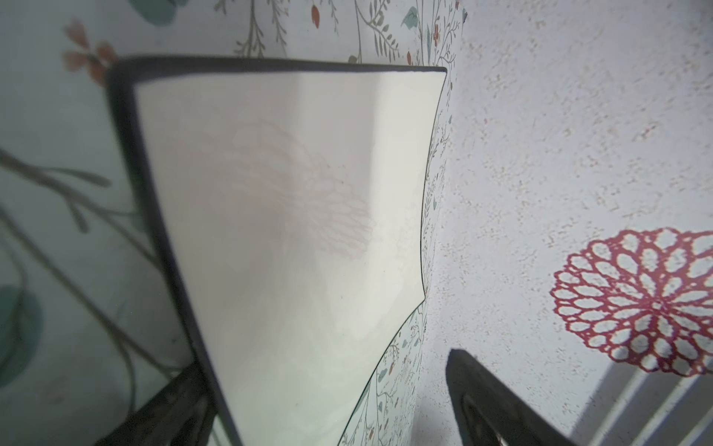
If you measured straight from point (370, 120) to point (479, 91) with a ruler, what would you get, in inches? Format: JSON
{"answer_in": 12.0}
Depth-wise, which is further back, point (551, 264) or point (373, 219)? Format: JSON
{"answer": "point (551, 264)"}
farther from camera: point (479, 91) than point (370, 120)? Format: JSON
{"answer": true}
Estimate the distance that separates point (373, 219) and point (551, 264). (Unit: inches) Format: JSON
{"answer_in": 14.7}
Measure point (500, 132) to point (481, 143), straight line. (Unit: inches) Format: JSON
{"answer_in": 1.0}
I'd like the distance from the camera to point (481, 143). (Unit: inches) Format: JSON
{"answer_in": 14.7}
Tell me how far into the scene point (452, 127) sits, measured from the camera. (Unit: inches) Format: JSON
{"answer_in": 15.3}
